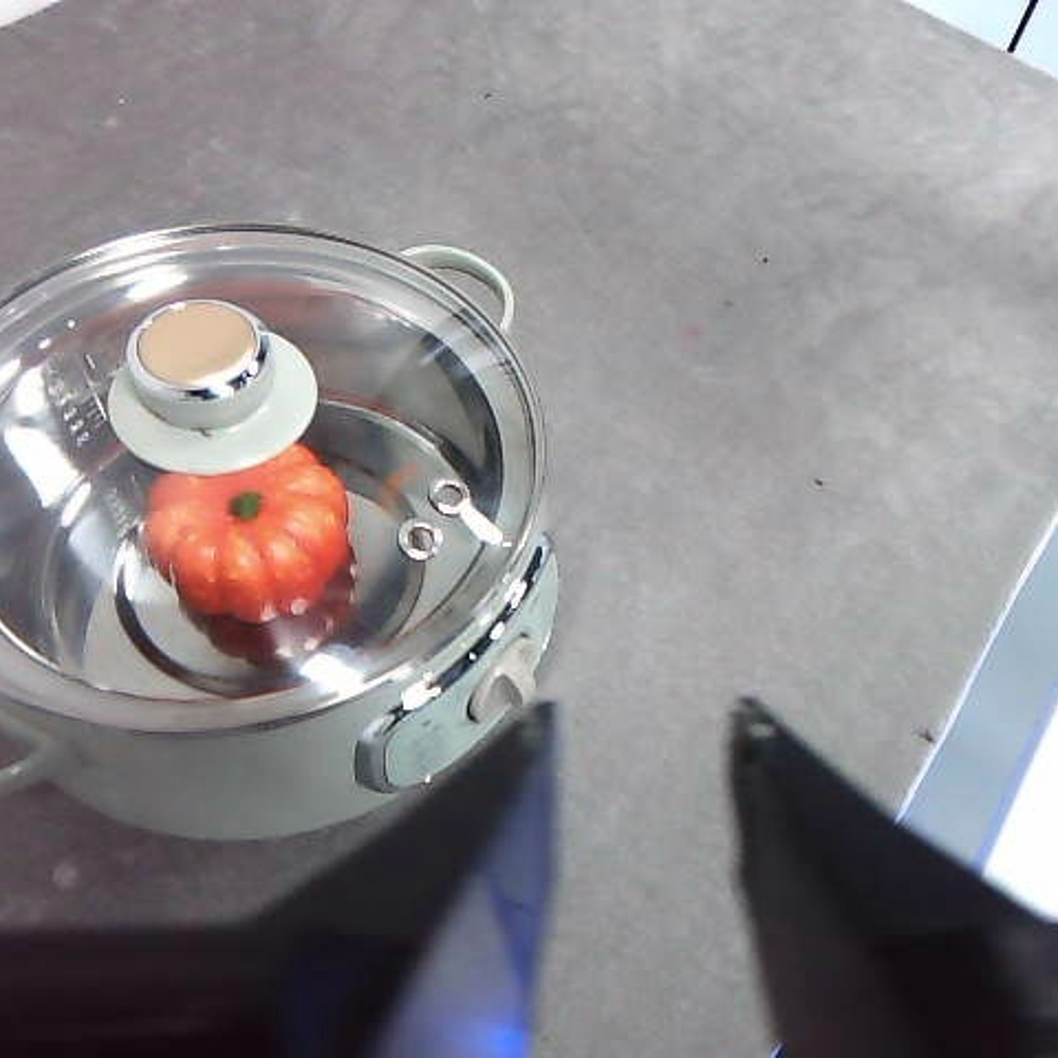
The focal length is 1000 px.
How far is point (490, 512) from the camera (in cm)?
41.3
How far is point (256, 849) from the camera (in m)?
0.450
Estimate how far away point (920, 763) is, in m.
0.503
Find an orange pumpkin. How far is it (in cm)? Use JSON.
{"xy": [247, 534], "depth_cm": 41.3}
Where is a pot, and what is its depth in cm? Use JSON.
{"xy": [232, 728], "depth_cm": 33.6}
